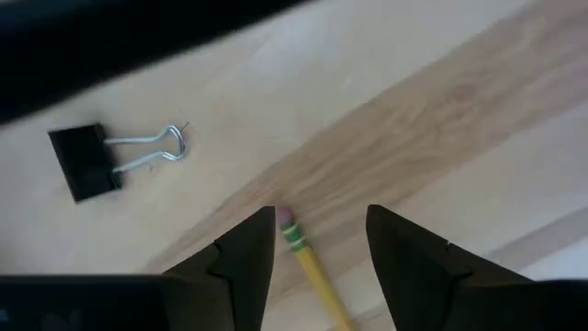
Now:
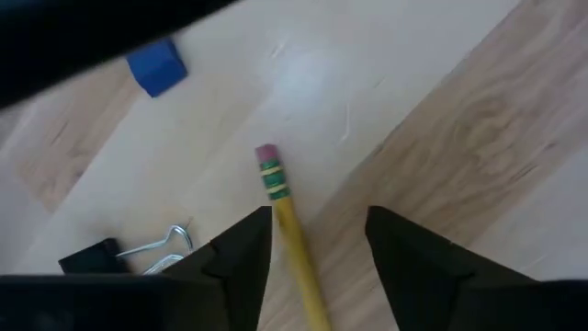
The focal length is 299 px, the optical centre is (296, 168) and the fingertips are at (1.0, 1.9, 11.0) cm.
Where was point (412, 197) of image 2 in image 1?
[384, 147]
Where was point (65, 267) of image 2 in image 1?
[56, 142]
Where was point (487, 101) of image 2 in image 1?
[461, 88]
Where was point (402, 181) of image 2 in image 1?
[381, 133]
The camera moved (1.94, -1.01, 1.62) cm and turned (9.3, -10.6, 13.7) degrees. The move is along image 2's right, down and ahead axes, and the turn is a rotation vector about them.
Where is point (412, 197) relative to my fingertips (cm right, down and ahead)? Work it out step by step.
Match in image 1: (384, 147)
Lens distortion: small
Without the rotation = (384, 147) rotated by (-9.3, 10.6, -13.7) degrees = (445, 167)
Shift in x = 445 - 412 = 33 px
Pixels from centre = 445 - 296 = 149 px
Depth = (focal length * move right - pixels from centre * move ahead) / shift = (299 * 1.94 - 149 * 1.62) / 33 = (580.06 - 241.38) / 33 = 338.68 / 33 = 10.3 cm
Right of the camera = (x - centre x) * depth / focal length = (412 - 296) * 10.3 / 299 = 4.0 cm
Down from the camera = (y - centre y) * depth / focal length = (197 - 168) * 10.3 / 299 = 1.0 cm
Offset = (right, down, depth) - fingertips = (4.0, 1.0, 10.3) - (1.0, 1.9, 11.0) = (3.0, -0.9, -0.7) cm
Would closing now pinch that exact spot? maybe
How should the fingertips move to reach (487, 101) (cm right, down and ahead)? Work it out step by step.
Match in image 1: (461, 88)
Lens distortion: small
Without the rotation = (461, 88) rotated by (-9.3, 10.6, -13.7) degrees = (511, 85)
Shift in x = 511 - 487 = 24 px
Pixels from centre = 511 - 296 = 215 px
Depth = (focal length * move right - pixels from centre * move ahead) / shift = (299 * 1.94 - 215 * 1.62) / 24 = (580.06 - 348.3) / 24 = 231.76 / 24 = 9.7 cm
Right of the camera = (x - centre x) * depth / focal length = (487 - 296) * 9.7 / 299 = 6.2 cm
Down from the camera = (y - centre y) * depth / focal length = (101 - 168) * 9.7 / 299 = -2.2 cm
Offset = (right, down, depth) - fingertips = (6.2, -2.2, 9.7) - (1.0, 1.9, 11.0) = (5.2, -4.1, -1.3) cm
Would closing now pinch that exact spot? no
